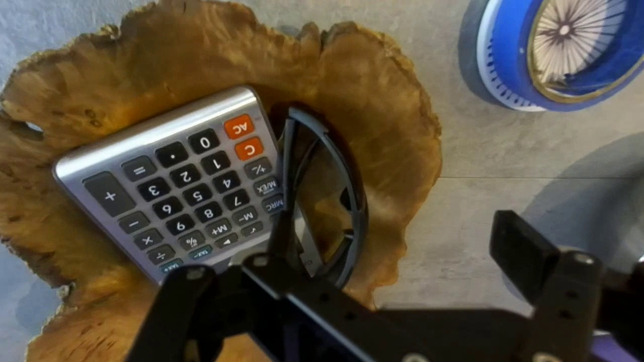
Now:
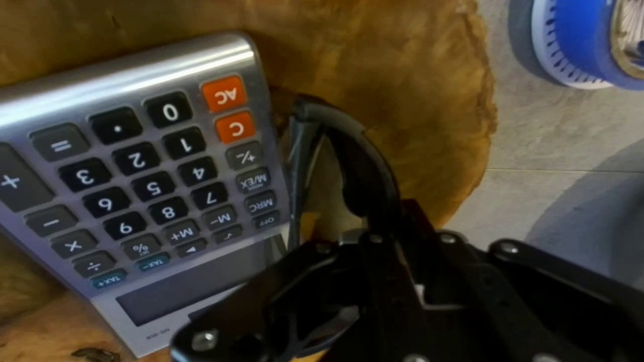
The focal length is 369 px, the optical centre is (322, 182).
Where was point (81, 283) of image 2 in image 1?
[153, 269]
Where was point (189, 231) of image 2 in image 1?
[224, 227]
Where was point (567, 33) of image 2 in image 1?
[503, 72]
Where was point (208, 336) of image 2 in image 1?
on the gripper
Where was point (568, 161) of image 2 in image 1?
[533, 170]
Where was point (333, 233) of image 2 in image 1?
[333, 229]
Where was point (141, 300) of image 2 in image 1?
hidden
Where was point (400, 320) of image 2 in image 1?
on the gripper
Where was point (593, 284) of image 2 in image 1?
on the gripper
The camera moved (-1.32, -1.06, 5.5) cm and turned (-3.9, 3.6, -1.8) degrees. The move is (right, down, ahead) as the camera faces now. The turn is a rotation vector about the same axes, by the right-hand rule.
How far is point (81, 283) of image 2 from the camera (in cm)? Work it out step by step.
Match in image 1: (153, 269)
Lens distortion: small
Without the rotation = (153, 269) rotated by (3.9, -3.6, 1.8) degrees = (124, 239)
Disparity in y = 239 - 283 = -44 px
Pixels from centre = 239 - 182 = 57 px
Depth = (focal length · move down - pixels from centre · move ahead) / disparity = (369 · (-1.06) - 57 · 5.5) / (-44) = (-391.14 - 313.5) / (-44) = -704.64 / (-44) = 16.0 cm
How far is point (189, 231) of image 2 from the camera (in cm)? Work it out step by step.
Match in image 1: (224, 227)
Lens distortion: small
Without the rotation = (224, 227) rotated by (3.9, -3.6, 1.8) degrees = (198, 199)
Disparity in y = 199 - 231 = -32 px
Pixels from centre = 199 - 182 = 17 px
Depth = (focal length · move down - pixels from centre · move ahead) / disparity = (369 · (-1.06) - 17 · 5.5) / (-32) = (-391.14 - 93.5) / (-32) = -484.64 / (-32) = 15.1 cm
